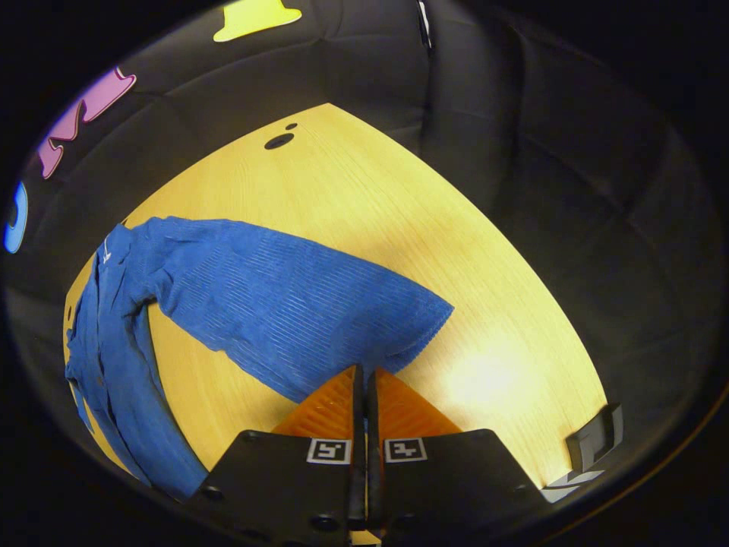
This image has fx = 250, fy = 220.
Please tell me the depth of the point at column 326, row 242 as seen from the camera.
~21.7 cm
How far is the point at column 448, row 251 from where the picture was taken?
~19.1 cm
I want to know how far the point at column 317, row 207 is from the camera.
~24.3 cm
